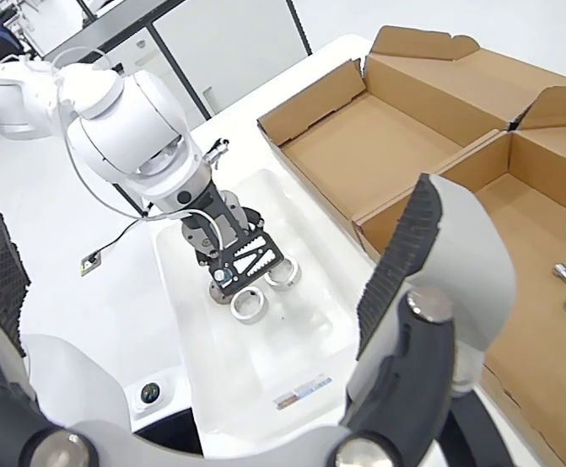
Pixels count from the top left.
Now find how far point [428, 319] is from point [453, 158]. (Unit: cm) Around 47.6 centimeters
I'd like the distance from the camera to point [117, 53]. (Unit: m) Around 0.875 meters
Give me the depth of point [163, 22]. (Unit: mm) Around 873 millimeters
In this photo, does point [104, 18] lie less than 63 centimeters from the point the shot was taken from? No
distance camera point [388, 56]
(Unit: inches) Around 29.0 inches
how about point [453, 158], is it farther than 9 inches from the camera Yes
